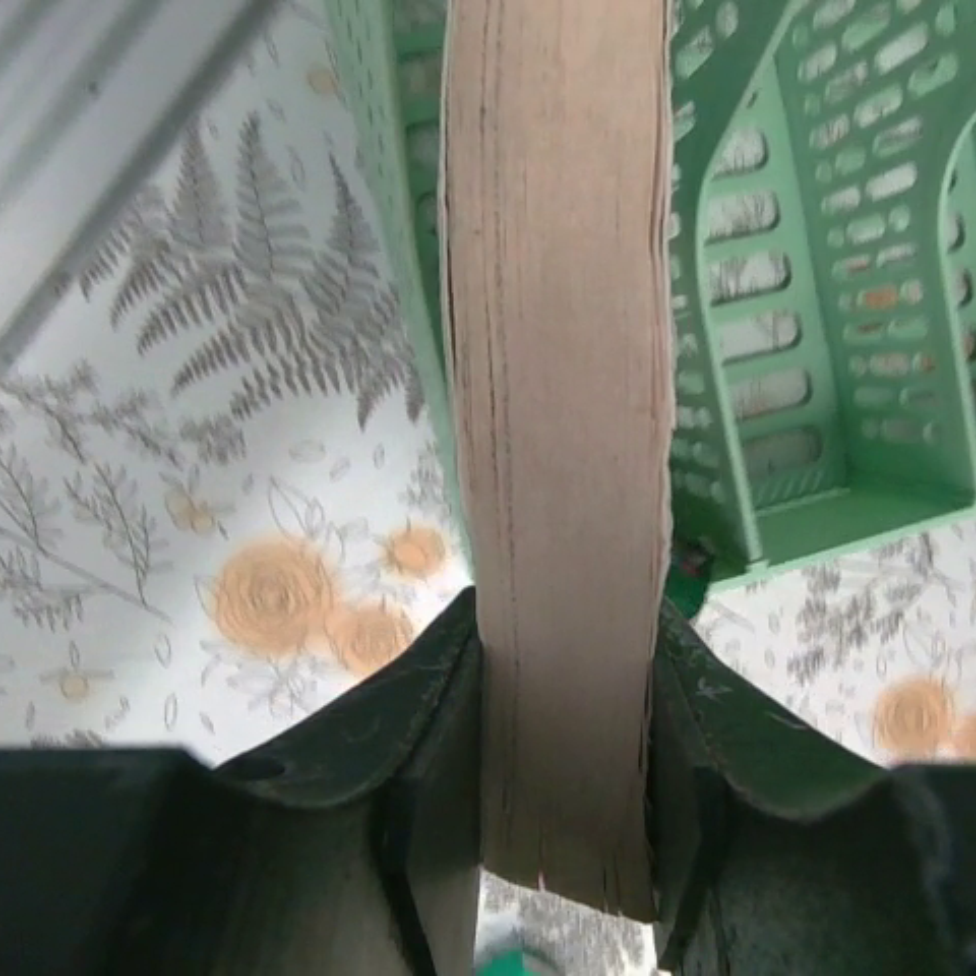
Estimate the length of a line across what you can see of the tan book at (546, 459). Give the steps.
Physical span: about 2.5 cm
Edges: (460, 460), (665, 458)
Span in the image = sqrt((665 - 460)^2 + (460 - 458)^2) = 205 px
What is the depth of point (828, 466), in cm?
35.4
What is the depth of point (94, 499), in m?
0.31
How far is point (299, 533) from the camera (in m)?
0.33
